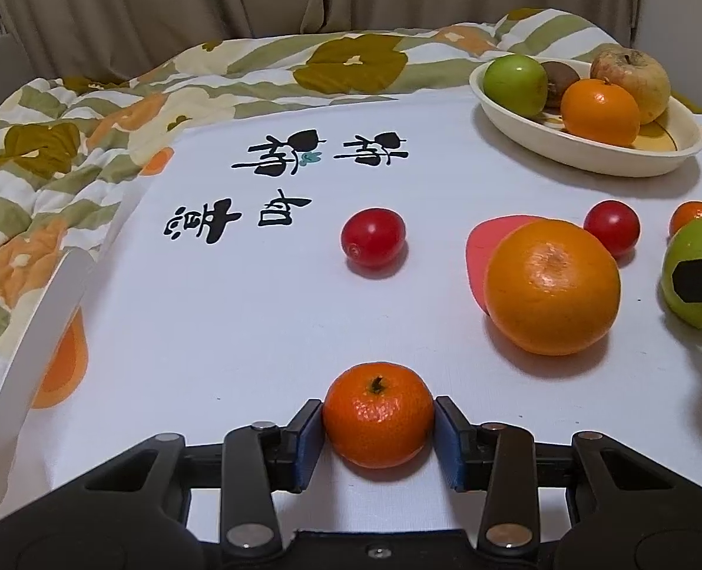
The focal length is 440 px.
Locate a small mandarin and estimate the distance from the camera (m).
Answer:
[378, 414], 0.130 m

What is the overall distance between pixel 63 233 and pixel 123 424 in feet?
2.157

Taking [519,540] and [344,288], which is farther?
[344,288]

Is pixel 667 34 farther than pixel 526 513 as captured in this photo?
Yes

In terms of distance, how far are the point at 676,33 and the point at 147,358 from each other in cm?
147.2

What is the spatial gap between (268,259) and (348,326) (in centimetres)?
6.7

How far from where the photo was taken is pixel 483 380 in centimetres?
17.1

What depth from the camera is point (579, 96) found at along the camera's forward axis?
0.844ft

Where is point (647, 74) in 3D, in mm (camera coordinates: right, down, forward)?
(232, -174, 262)

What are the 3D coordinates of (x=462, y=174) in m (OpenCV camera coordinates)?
(0.072, -0.073, 0.276)

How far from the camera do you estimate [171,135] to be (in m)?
0.809

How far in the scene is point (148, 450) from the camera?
0.088 m

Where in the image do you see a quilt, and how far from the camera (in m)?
[62, 149], 0.837 m

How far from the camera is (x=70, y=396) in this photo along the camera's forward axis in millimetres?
186

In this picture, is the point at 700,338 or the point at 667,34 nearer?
the point at 700,338

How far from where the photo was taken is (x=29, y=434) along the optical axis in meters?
0.155

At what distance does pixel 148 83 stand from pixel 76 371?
1.308 metres

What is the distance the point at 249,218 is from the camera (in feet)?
0.881

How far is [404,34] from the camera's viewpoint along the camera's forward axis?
1139mm
